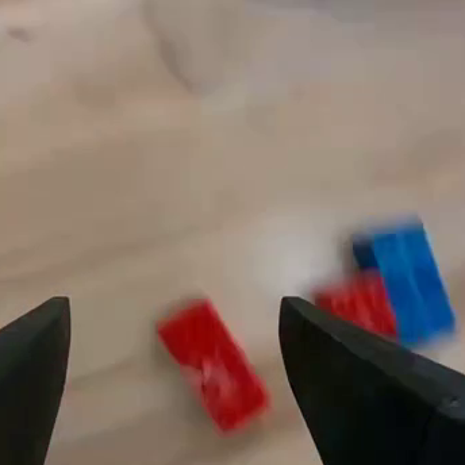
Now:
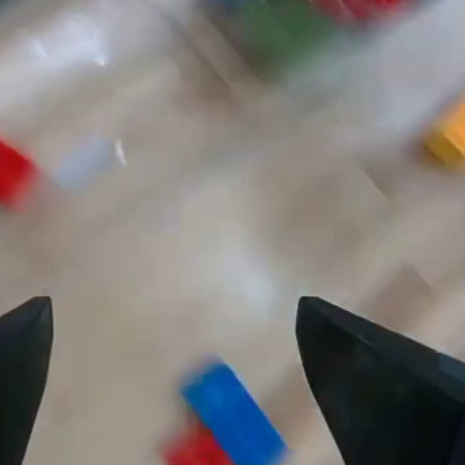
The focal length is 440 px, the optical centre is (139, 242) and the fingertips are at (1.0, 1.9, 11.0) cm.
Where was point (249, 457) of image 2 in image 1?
[414, 318]
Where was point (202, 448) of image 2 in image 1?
[363, 297]
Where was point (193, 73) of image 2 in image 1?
out of view
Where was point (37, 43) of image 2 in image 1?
out of view
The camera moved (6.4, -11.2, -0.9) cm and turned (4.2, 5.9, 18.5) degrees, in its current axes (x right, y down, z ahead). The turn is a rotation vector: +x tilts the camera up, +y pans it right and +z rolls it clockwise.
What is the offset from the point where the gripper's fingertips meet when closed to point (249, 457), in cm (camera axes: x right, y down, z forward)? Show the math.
In image 1: (414, 318)
Lens distortion: small
Without the rotation = (414, 318) rotated by (-4.2, -5.9, -18.5) degrees = (371, 265)
Shift in y = 265 - 457 = -192 px
Pixels from centre = 265 - 242 = 23 px
Depth = (focal length * move down - pixels from centre * move ahead) / shift = (440 * (-11.2) - 23 * (-0.9)) / (-192) = (-4928 - (-20.7)) / (-192) = -4907.3 / (-192) = 25.6 cm
Right of the camera = (x - centre x) * depth / focal length = (249 - 139) * 25.6 / 440 = 6.4 cm
Down from the camera = (y - centre y) * depth / focal length = (457 - 242) * 25.6 / 440 = 12.5 cm
Offset = (right, down, depth) - fingertips = (6.4, 12.5, 25.6) - (1.0, 1.9, 11.0) = (5.4, 10.6, 14.6) cm
Is that point where the fingertips would close? no
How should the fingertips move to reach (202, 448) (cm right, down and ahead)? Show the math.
In image 1: (363, 297)
Lens distortion: small
Without the rotation = (363, 297) rotated by (-4.2, -5.9, -18.5) degrees = (321, 262)
Shift in y = 262 - 448 = -186 px
Pixels from centre = 262 - 242 = 20 px
Depth = (focal length * move down - pixels from centre * move ahead) / shift = (440 * (-11.2) - 20 * (-0.9)) / (-186) = (-4928 - (-18)) / (-186) = -4910 / (-186) = 26.4 cm
Right of the camera = (x - centre x) * depth / focal length = (202 - 139) * 26.4 / 440 = 3.8 cm
Down from the camera = (y - centre y) * depth / focal length = (448 - 242) * 26.4 / 440 = 12.4 cm
Offset = (right, down, depth) - fingertips = (3.8, 12.4, 26.4) - (1.0, 1.9, 11.0) = (2.8, 10.5, 15.4) cm
Is that point where the fingertips would close? no
